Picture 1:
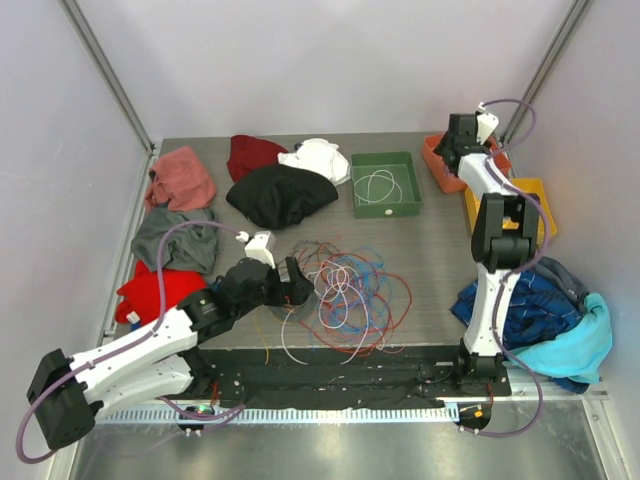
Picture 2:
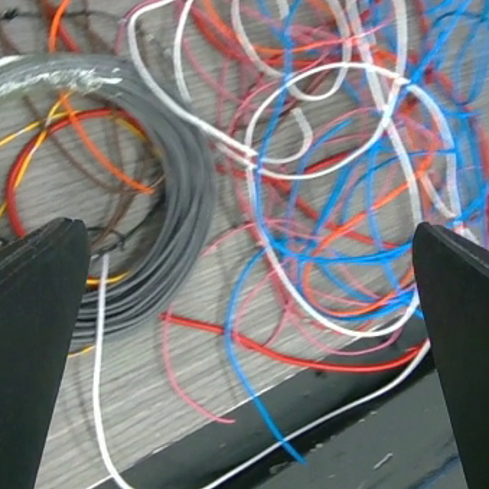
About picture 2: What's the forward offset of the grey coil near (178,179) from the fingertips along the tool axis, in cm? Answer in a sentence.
Moving straight along its axis, the tool tip reaches the level of the grey coil near (178,179) after 7.1cm.

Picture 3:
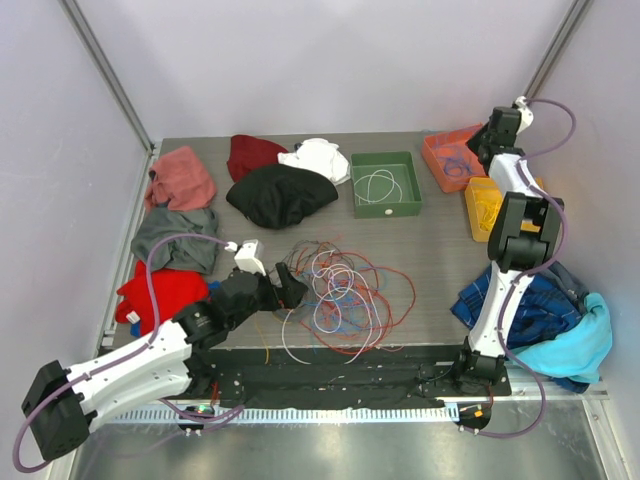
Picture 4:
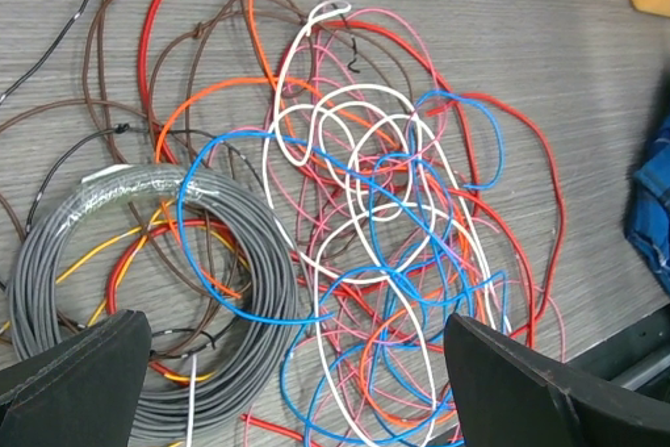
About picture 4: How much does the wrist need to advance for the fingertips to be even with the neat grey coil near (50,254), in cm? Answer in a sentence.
The remaining forward travel before the fingers are even with the neat grey coil near (50,254) is 4.5cm.

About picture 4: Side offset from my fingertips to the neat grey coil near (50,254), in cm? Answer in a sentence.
I need to move sideways to line up with the neat grey coil near (50,254), and the move is 9.3cm left.

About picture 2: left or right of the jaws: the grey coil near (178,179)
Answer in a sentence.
Relative to the end effector, the grey coil near (178,179) falls on the left.

